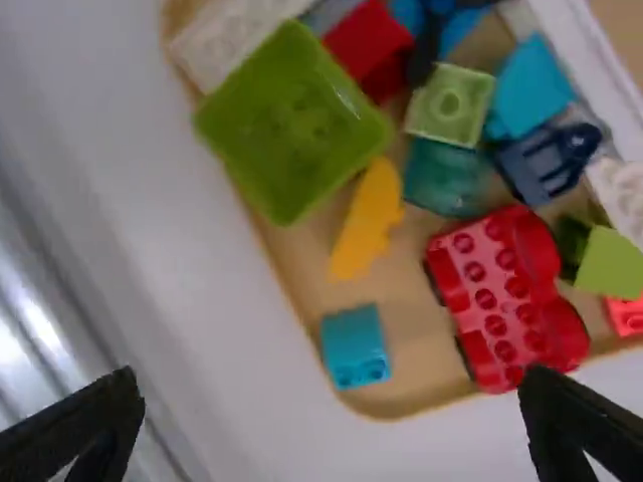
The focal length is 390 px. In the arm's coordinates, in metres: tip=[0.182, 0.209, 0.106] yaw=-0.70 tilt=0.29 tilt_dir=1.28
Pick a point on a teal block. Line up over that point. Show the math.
Teal block: pixel (442, 180)
Spot straight below the gripper: (357, 271)
Offset right in the image: about 0.041 m
Offset up in the image: about 0.046 m
Image right, in the arm's axes = (cos(yaw), sin(yaw)) = (cos(-0.70), sin(-0.70)) = (0.765, -0.644)
Image up, in the arm's axes = (-sin(yaw), cos(yaw)) = (0.644, 0.765)
Move = offset right * image right + offset up * image up = 0.041 * (0.765, -0.644) + 0.046 * (0.644, 0.765) = (0.061, 0.009) m
Goal = tip + move = (0.182, 0.209) + (0.061, 0.009) = (0.243, 0.218) m
Length of the move = sqrt(0.061^2 + 0.009^2) = 0.062 m
Lined up before the move (within 0.02 m)? 0.062 >= 0.02, so no
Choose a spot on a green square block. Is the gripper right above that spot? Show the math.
Green square block: pixel (293, 123)
Spot straight below the gripper: (357, 271)
Offset right in the image: about -0.031 m
Offset up in the image: about 0.074 m
Image right, in the arm's axes = (cos(yaw), sin(yaw)) = (cos(-0.70), sin(-0.70)) = (0.765, -0.644)
Image up, in the arm's axes = (-sin(yaw), cos(yaw)) = (0.644, 0.765)
Move = offset right * image right + offset up * image up = -0.031 * (0.765, -0.644) + 0.074 * (0.644, 0.765) = (0.024, 0.077) m
Goal = tip + move = (0.182, 0.209) + (0.024, 0.077) = (0.206, 0.286) m
Length of the move = sqrt(0.024^2 + 0.077^2) = 0.081 m
Lined up (within 0.02 m)? 0.081 >= 0.02, so no
